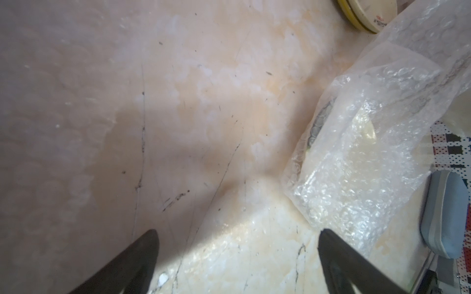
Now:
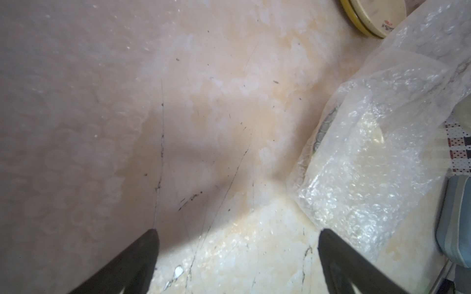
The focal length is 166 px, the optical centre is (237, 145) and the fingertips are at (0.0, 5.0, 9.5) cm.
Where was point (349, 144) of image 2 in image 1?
[342, 139]
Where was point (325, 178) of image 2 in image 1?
[321, 174]
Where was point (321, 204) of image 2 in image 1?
[316, 201]
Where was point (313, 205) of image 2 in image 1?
[308, 203]
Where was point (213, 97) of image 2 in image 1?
[201, 87]
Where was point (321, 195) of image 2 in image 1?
[316, 192]
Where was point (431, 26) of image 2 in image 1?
[428, 20]
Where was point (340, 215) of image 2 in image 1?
[333, 212]
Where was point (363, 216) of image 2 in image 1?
[356, 212]
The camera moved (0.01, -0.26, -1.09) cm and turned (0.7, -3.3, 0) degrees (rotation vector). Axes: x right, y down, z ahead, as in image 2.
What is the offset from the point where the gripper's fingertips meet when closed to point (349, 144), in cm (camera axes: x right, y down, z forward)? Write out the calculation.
Same point in image 1: (342, 139)
Lens distortion: small
With the camera's turn undone = (342, 139) rotated by (-0.7, 3.3, 0) degrees = (356, 141)
Shift in x = 356 - 349 = 7 px, too small to triangulate
Depth ≈ 15.9 cm
Right of the camera = (x - centre x) × depth / focal length = (349 - 237) × 15.9 / 166 = 10.7 cm
Down from the camera = (y - centre y) × depth / focal length = (144 - 145) × 15.9 / 166 = -0.1 cm
From the fingertips = (right, down, depth) - fingertips = (10.7, -0.1, 15.9) - (0.0, 5.0, 9.5) = (10.7, -5.1, 6.4) cm
Between the fingers? no
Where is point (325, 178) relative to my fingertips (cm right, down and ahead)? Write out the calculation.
Same point in image 1: (321, 174)
Lens distortion: small
With the camera's turn undone = (321, 174) rotated by (-0.7, 3.3, 0) degrees = (334, 177)
Shift in x = 334 - 325 = 9 px, too small to triangulate
Depth ≈ 15.2 cm
Right of the camera ≈ 8.1 cm
Down from the camera ≈ 2.8 cm
From the fingertips = (right, down, depth) - fingertips = (8.1, 2.8, 15.2) - (0.0, 5.0, 9.5) = (8.1, -2.2, 5.7) cm
Between the fingers? no
